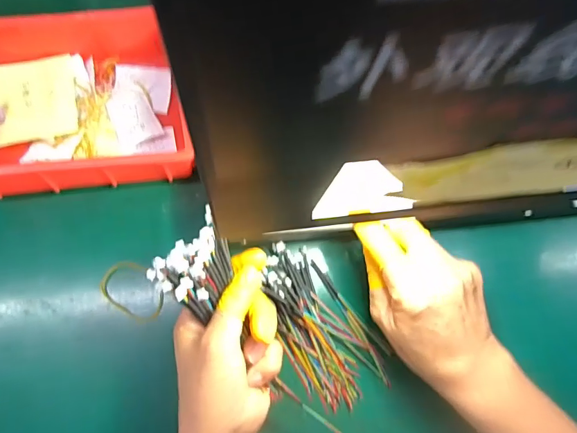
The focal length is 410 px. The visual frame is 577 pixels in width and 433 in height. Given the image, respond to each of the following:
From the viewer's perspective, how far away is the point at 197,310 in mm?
269

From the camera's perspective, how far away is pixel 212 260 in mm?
273

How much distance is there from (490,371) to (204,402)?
18.6cm

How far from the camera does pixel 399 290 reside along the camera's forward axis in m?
0.267

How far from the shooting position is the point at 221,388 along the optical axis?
249 millimetres

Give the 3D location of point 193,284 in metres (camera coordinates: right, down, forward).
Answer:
(-0.062, 0.045, 0.269)

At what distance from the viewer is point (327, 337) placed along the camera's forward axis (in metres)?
0.329

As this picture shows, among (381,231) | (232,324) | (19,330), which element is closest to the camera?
(232,324)

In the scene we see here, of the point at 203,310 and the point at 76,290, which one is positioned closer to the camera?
the point at 203,310

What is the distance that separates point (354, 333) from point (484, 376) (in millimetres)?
95

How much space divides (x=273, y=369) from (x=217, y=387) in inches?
1.88

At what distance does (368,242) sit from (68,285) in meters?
0.245

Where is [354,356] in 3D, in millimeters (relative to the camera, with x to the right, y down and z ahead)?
(53, 112, 335)

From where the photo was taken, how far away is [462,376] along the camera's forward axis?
275mm

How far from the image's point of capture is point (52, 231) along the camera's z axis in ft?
1.113

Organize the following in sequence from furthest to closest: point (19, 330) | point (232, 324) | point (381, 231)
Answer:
point (19, 330) > point (381, 231) > point (232, 324)

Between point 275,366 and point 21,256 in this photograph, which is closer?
point 275,366

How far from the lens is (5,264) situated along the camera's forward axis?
32.9 cm

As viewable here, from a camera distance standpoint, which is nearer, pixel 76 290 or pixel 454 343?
pixel 454 343

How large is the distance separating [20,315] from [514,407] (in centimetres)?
36.9

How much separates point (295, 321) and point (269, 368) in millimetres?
59

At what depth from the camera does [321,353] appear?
328mm

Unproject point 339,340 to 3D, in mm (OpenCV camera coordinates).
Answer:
(40, 98, 332)
